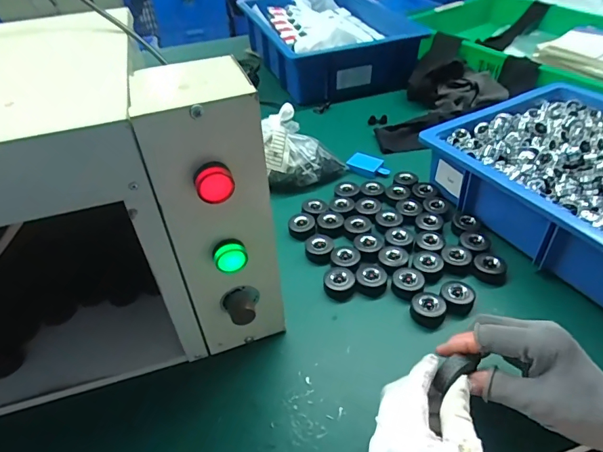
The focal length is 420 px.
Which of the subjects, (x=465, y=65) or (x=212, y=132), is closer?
(x=212, y=132)

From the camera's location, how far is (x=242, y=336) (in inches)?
17.86

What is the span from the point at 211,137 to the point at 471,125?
1.513 feet

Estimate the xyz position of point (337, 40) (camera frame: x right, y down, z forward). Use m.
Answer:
(0.070, -0.363, 0.832)

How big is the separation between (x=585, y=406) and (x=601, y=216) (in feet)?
0.90

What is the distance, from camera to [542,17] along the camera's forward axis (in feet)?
3.34

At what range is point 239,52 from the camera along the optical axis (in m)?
0.99

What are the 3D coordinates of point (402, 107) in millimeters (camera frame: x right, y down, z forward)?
(199, -234, 835)

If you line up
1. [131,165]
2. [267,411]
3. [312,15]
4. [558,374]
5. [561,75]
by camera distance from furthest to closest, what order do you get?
[312,15]
[561,75]
[267,411]
[558,374]
[131,165]

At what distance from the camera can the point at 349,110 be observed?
0.83 metres

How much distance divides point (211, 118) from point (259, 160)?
0.05m

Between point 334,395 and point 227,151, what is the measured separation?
261mm

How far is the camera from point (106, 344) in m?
0.45

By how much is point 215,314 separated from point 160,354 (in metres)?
0.09

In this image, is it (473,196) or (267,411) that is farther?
(473,196)

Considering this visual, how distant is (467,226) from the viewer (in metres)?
0.56

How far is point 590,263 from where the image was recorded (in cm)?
45.3

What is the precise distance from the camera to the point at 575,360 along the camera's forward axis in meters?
0.32

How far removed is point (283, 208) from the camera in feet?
2.01

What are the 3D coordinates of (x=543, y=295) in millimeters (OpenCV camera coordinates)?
(280, 80, 490)

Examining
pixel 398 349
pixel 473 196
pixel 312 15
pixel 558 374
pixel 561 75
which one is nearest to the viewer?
pixel 558 374

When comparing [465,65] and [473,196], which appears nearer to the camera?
[473,196]

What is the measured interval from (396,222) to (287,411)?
28.8 cm
